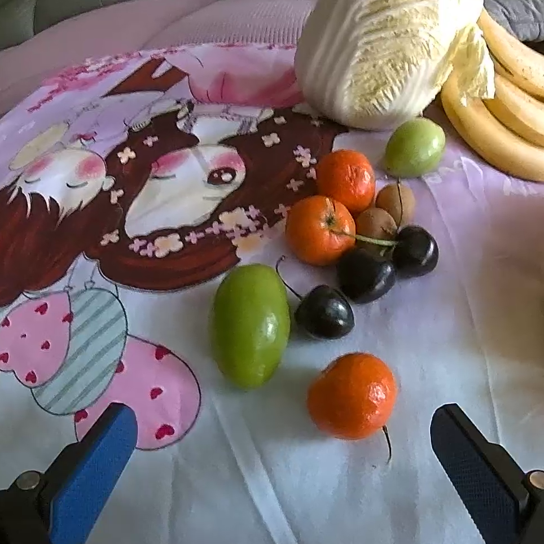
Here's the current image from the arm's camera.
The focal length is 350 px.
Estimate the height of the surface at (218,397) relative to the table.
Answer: 0.0 centimetres
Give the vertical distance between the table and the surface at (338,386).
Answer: 2.5 centimetres
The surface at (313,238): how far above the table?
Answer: 1.6 centimetres
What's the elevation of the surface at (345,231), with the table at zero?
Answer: 1.6 centimetres
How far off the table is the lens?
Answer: 15.3 centimetres
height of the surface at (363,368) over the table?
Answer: 2.5 centimetres
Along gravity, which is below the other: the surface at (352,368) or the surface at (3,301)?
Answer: the surface at (3,301)
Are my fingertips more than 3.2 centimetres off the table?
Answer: no
